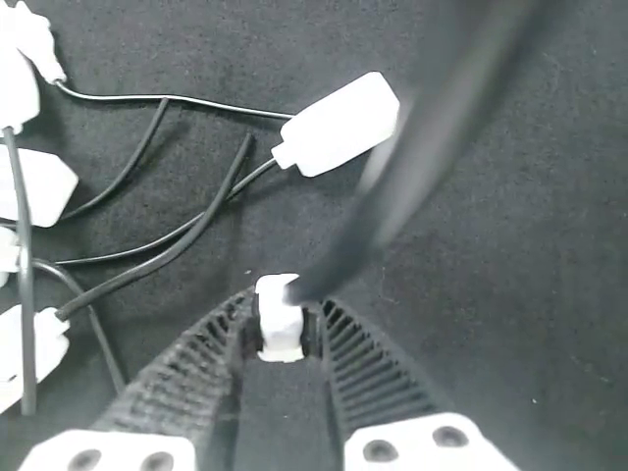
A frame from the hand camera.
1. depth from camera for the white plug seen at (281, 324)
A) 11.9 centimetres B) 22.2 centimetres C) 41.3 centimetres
A)
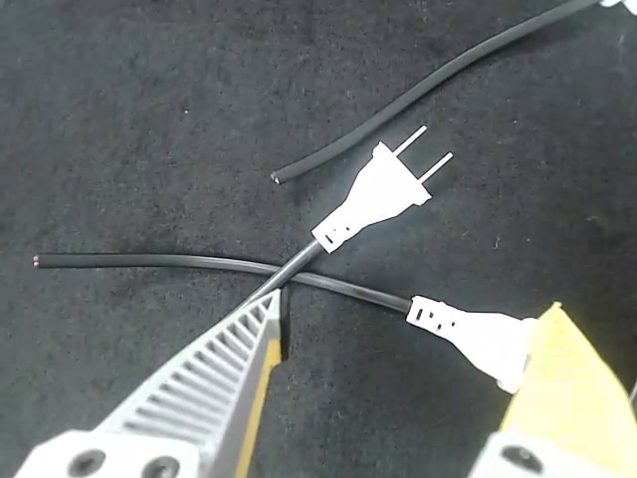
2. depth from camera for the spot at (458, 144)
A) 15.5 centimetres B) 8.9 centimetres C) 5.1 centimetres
A)
